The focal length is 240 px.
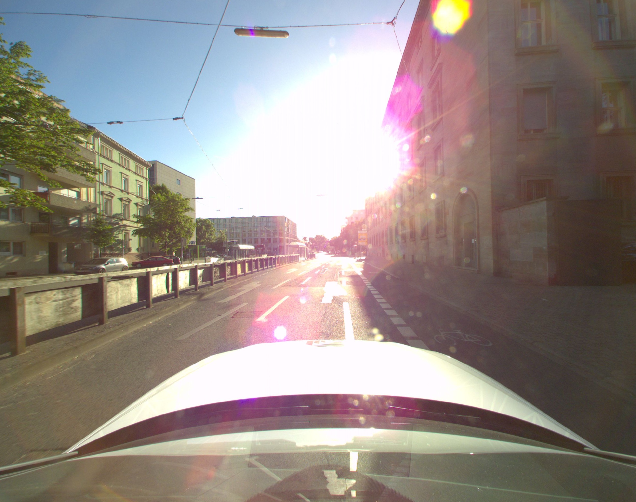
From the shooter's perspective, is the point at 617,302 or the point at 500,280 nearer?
the point at 617,302

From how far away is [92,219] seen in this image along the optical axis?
27.1 metres

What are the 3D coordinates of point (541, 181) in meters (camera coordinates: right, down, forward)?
(10.32, -3.14, 11.19)

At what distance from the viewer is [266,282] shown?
1229cm

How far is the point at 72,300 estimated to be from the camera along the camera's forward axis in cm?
419

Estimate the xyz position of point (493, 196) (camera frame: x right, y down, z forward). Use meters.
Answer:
(7.99, -2.46, 11.11)

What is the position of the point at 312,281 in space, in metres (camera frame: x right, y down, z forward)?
(-0.51, 1.64, 12.55)

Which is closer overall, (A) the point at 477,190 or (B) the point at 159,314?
(B) the point at 159,314

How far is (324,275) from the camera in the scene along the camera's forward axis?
15.7 m

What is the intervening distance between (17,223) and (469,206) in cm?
3391

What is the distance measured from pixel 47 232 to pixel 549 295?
33819 millimetres

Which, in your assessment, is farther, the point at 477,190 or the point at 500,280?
the point at 477,190

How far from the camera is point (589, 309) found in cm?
551

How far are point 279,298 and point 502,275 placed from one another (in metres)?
10.2

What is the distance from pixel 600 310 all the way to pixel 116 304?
35.5ft

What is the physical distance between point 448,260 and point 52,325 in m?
17.5

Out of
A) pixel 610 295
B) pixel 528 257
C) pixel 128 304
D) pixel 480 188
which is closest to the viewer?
pixel 128 304

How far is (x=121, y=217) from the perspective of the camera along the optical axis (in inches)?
1266

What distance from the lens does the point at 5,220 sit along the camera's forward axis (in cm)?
1881

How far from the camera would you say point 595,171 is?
35.3 feet

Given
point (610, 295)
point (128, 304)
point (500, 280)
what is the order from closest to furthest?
point (128, 304) < point (610, 295) < point (500, 280)

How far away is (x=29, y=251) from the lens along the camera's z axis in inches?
803

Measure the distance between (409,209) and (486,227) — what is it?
13.4 metres
